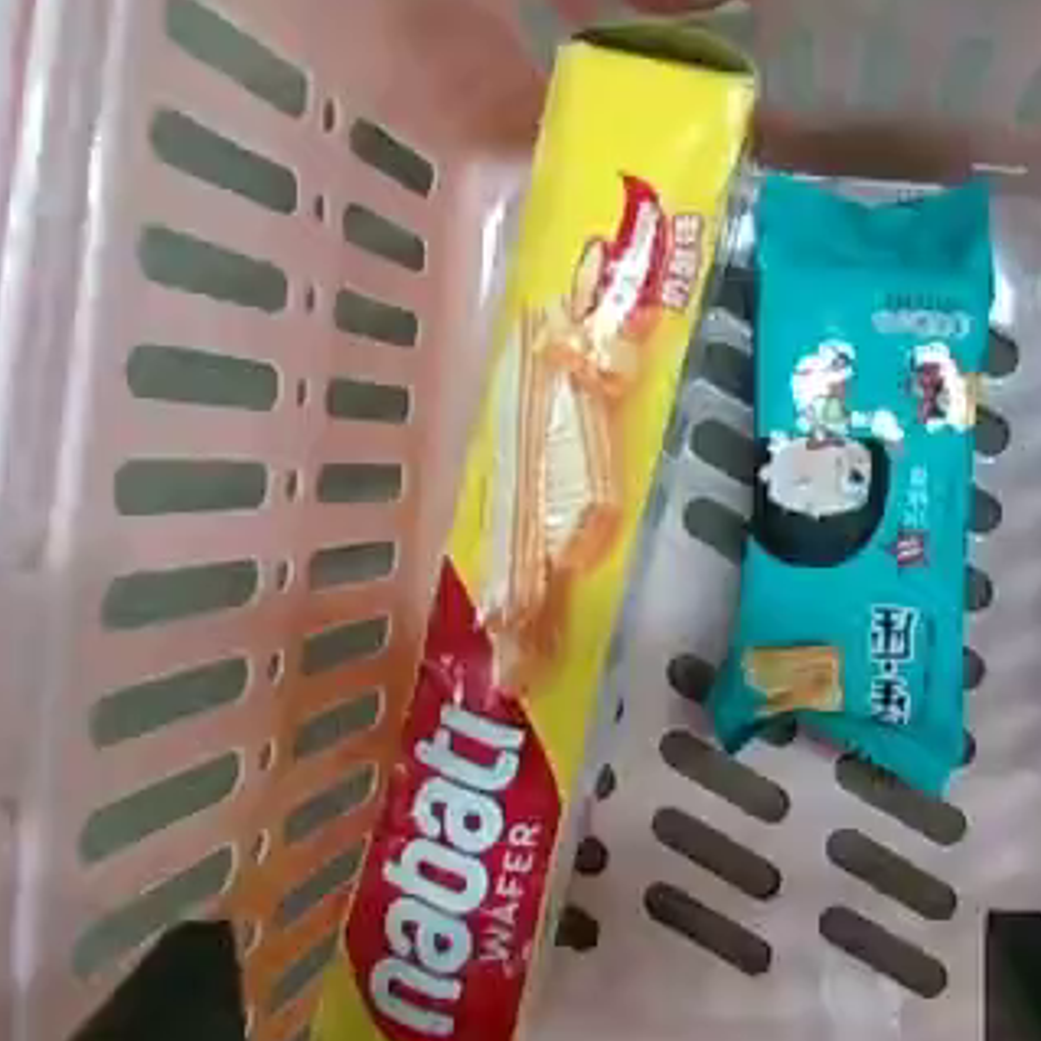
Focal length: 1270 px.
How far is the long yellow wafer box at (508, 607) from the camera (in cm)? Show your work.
Real size ~ 2.9 cm
Edges: (439, 590), (610, 633)
Size in the image = sqrt((610 - 439)**2 + (633 - 590)**2) = 176 px
Depth = focal length * real size / size in the image = 1270 * 2.9 / 176 = 20.9 cm
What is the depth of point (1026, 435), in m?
0.292
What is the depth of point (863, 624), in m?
0.258
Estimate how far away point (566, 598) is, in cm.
20.3
